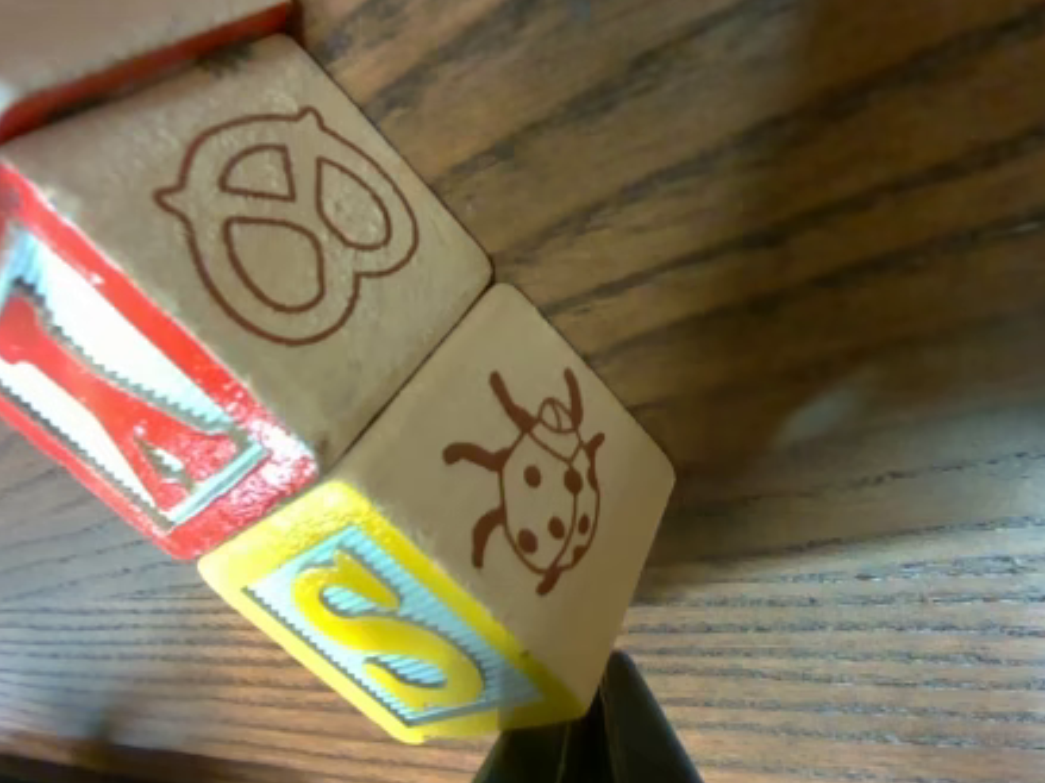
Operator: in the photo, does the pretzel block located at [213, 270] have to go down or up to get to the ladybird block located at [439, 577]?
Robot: down
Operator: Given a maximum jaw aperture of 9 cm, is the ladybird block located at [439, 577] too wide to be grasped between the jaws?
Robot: No
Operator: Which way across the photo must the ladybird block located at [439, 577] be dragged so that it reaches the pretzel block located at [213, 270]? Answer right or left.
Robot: left
